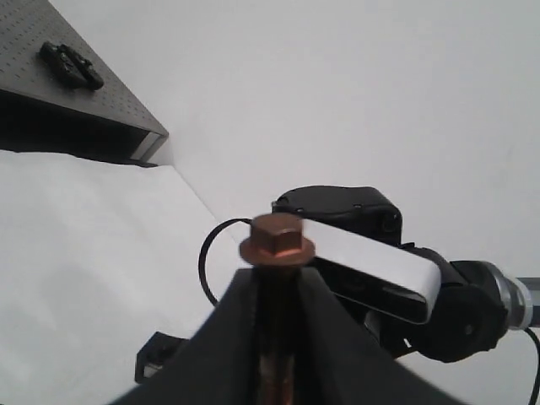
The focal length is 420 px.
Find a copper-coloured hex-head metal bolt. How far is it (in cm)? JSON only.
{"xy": [276, 244], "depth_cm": 10.0}
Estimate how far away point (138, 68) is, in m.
0.95
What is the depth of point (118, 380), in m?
0.38
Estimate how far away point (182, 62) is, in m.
0.91
